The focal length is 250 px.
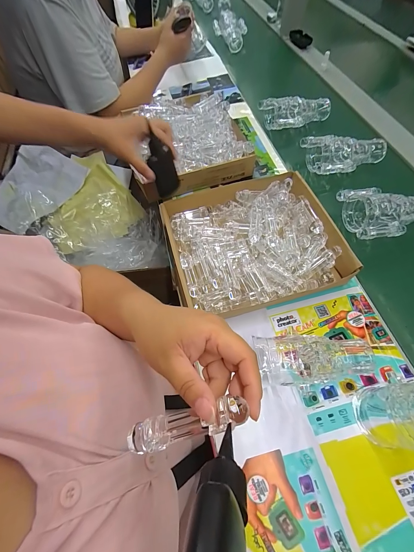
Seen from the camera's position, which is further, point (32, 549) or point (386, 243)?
point (386, 243)

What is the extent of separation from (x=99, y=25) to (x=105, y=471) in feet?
3.71

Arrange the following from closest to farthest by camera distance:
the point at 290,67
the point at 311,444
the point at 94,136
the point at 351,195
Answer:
1. the point at 311,444
2. the point at 94,136
3. the point at 351,195
4. the point at 290,67

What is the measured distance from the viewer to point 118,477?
0.20m

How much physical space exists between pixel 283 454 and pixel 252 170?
0.58 meters

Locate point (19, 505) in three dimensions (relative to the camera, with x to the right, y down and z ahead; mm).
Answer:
(-118, 145, 150)

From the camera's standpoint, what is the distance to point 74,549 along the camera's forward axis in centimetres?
15.8

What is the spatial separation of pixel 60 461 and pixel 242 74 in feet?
4.85

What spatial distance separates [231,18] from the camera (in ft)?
3.51

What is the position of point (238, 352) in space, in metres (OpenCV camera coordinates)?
(0.024, 0.058, 0.183)

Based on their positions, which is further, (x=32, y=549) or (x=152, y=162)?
(x=152, y=162)

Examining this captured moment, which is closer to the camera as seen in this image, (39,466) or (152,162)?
(39,466)

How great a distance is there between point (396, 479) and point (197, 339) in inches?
14.38

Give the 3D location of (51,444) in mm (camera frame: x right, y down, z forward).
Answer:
(-112, 123, 174)

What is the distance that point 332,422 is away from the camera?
35.4 centimetres

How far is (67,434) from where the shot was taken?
0.606ft

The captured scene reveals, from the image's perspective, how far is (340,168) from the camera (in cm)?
59.5

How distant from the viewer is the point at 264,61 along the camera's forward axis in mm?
1126

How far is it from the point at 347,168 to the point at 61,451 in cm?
72.1

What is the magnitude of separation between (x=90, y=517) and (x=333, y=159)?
743mm

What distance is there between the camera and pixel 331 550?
0.29 meters

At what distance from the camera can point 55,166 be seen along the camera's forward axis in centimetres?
79.2

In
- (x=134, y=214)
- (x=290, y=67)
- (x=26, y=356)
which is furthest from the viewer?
(x=290, y=67)
